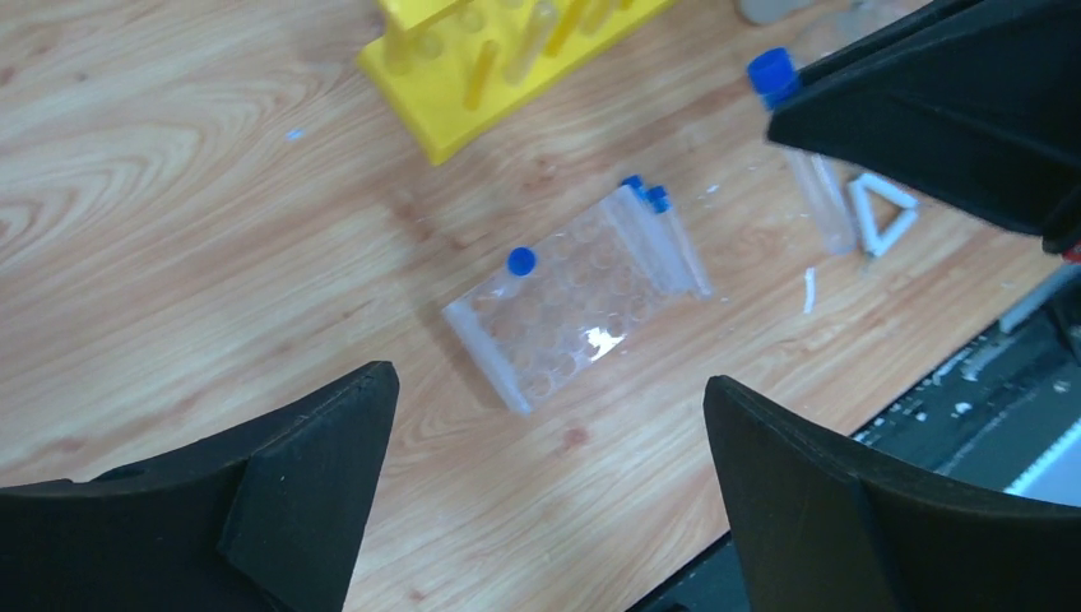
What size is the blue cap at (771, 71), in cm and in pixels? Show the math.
True size ≈ 1.5 cm
Endpoints: (762, 53), (785, 99)
Size in pixels = √((785 − 762)² + (99 − 53)²) = 51 px
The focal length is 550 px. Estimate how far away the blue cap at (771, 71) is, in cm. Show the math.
Depth = focal length × true size / size in pixels = 550 × 1.5 / 51 = 16.2 cm
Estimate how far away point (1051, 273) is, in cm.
48.0
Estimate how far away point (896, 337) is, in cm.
42.9
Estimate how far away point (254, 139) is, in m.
0.308
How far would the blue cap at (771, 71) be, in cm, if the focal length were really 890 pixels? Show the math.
Depth = focal length × true size / size in pixels = 890 × 1.5 / 51 = 26.2 cm
